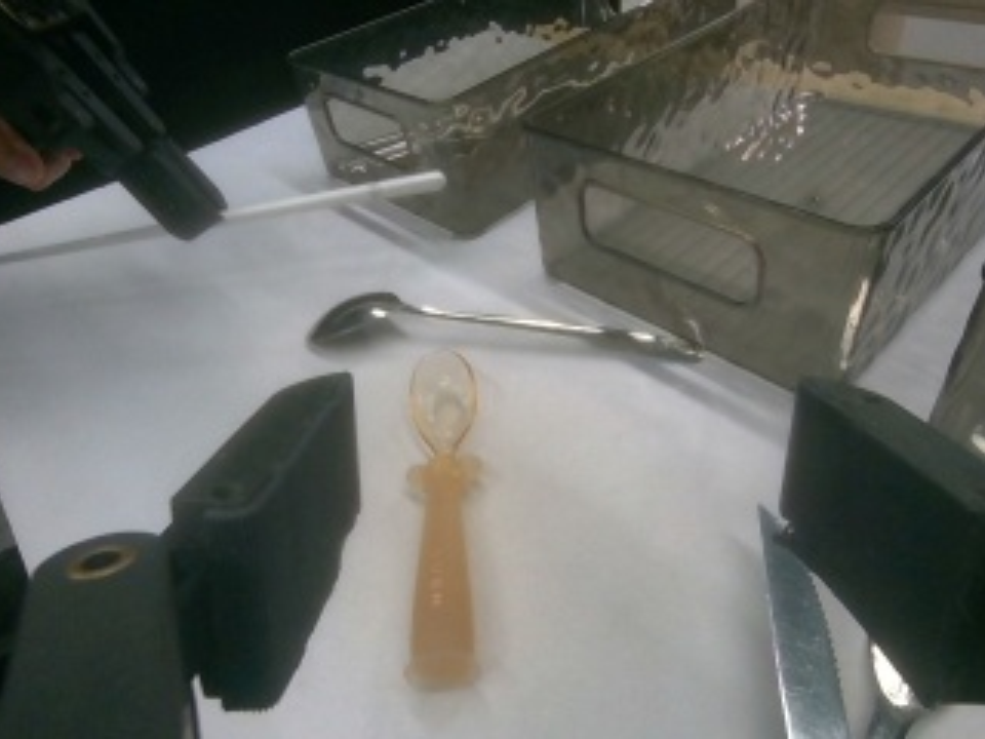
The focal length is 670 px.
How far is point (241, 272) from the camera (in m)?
0.37
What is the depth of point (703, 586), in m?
0.20
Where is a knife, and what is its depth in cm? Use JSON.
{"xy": [801, 645], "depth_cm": 17.3}
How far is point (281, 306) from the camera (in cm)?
34.2
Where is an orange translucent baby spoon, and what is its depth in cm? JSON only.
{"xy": [444, 401], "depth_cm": 27.7}
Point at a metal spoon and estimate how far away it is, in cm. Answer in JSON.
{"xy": [367, 309], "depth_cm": 32.3}
